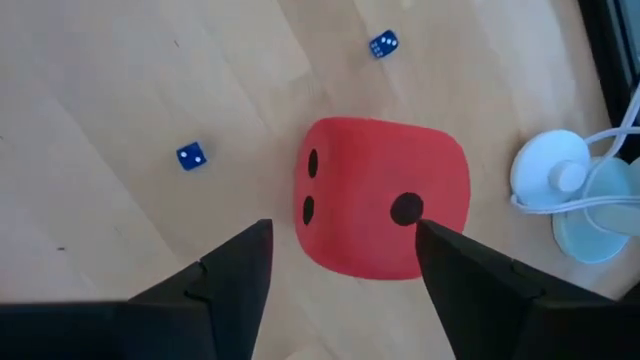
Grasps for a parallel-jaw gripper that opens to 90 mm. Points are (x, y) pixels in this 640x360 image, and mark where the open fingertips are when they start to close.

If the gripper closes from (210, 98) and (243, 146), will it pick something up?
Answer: No

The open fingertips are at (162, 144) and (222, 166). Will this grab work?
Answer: Yes

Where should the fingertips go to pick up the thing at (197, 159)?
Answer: [[163, 169], [219, 143]]

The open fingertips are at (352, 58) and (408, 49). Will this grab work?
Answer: Yes

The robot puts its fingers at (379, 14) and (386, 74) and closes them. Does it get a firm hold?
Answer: Yes

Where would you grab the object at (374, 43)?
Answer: [[359, 59], [401, 33]]

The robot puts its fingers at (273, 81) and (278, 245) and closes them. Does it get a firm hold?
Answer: No

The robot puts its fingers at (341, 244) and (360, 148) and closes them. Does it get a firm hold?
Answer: No

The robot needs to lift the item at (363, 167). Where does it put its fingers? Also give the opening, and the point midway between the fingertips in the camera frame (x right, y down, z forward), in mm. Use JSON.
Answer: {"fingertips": [[280, 240], [413, 250]], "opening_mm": 84, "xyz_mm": [20, 39, 187]}

